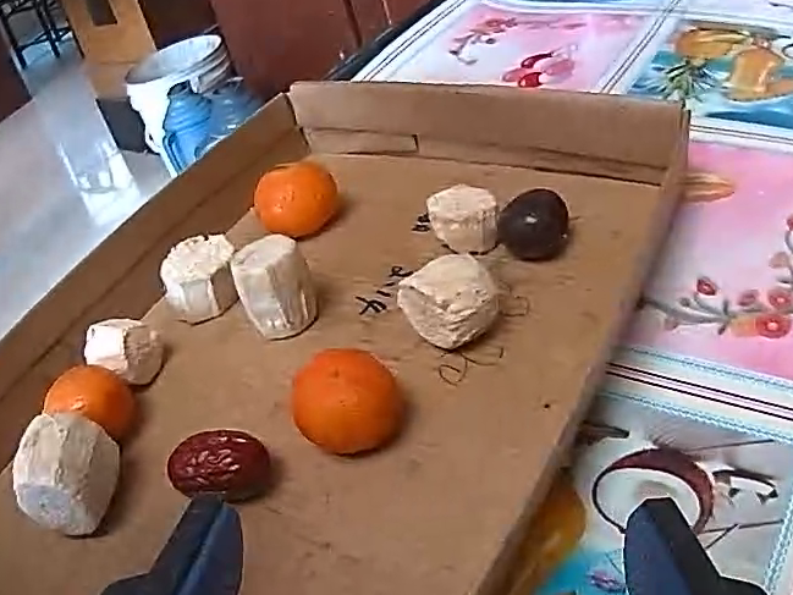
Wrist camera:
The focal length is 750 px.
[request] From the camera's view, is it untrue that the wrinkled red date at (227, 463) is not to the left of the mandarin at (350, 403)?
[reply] yes
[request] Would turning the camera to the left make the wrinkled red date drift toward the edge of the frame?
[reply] no
